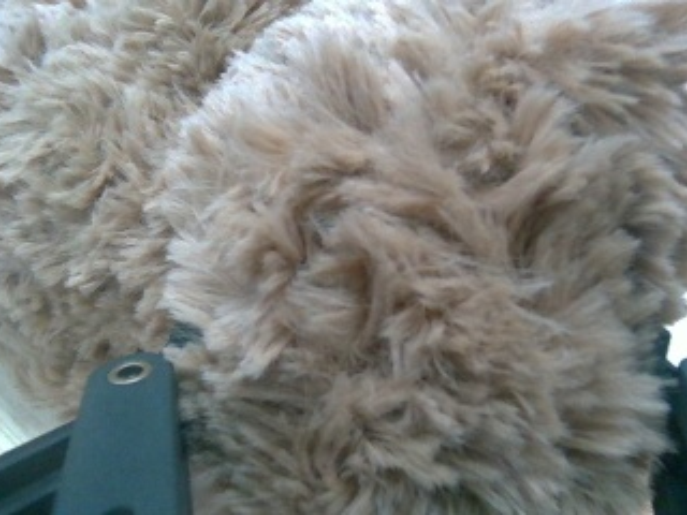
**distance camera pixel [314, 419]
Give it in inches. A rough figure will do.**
~3 inches.

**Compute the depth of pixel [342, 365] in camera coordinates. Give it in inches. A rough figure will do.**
~3 inches.

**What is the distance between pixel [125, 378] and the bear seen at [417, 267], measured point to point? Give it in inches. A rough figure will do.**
~2 inches.

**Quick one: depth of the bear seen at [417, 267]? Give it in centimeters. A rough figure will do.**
~6 centimeters.

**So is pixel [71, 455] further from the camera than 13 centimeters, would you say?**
No.

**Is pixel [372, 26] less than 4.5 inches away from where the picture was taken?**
Yes.

